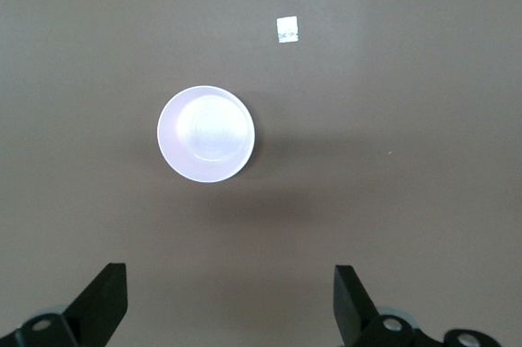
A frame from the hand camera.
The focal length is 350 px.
Sideways move to line up with the white bowl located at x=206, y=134, please.
A) right: 55 mm B) left: 55 mm

B)

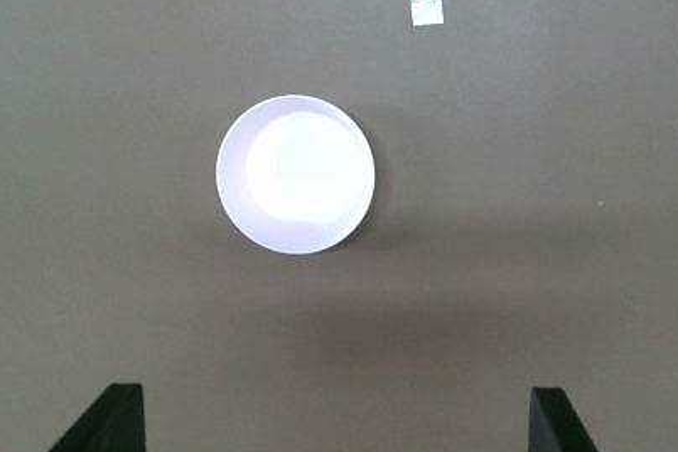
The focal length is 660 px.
Sideways move to line up with the white bowl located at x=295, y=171, please.
A) right: 60 mm B) left: 60 mm

B)

